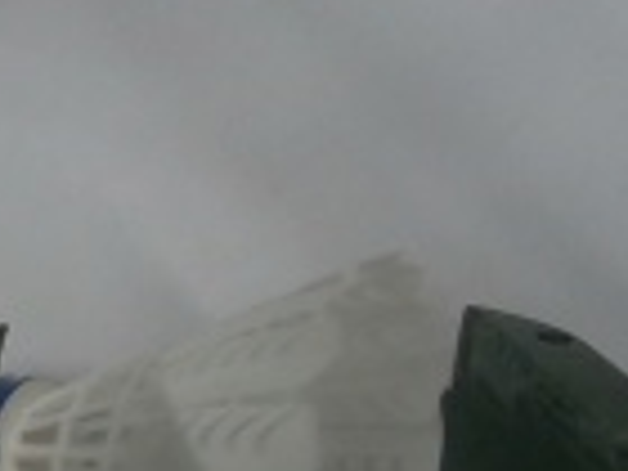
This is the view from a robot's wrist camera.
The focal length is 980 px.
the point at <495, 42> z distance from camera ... 0.194m
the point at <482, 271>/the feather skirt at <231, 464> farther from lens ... The point at <482, 271>
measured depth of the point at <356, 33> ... 0.196m
